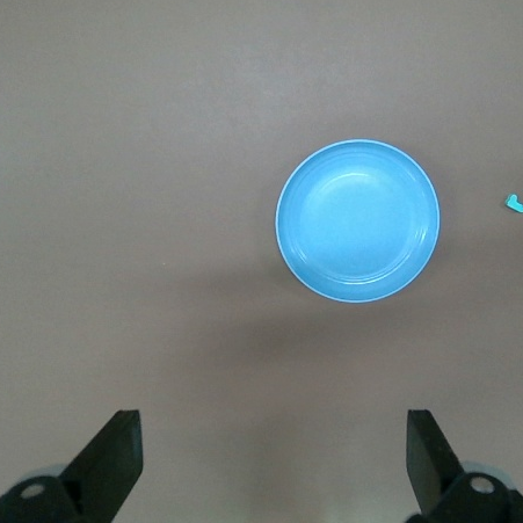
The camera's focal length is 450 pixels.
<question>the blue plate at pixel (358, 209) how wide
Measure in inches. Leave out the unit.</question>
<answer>7.7</answer>
